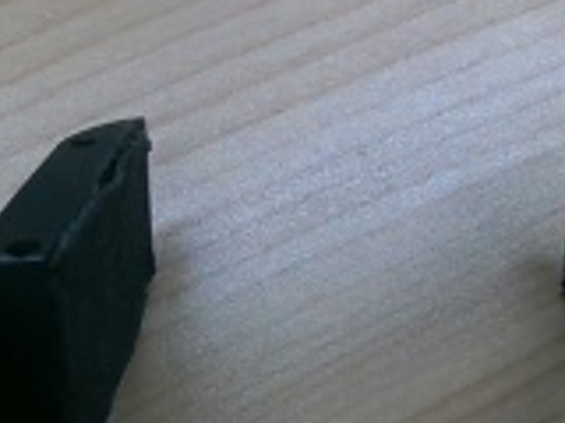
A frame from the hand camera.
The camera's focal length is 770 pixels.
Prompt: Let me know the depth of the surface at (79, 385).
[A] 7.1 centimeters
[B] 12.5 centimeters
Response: A

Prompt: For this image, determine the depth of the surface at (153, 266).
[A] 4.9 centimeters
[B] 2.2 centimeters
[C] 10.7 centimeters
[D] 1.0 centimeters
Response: C

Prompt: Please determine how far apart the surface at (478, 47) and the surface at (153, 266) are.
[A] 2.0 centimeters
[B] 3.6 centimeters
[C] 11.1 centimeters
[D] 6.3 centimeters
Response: D

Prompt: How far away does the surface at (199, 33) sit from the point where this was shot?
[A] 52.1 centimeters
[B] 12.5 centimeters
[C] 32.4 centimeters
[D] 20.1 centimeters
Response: B

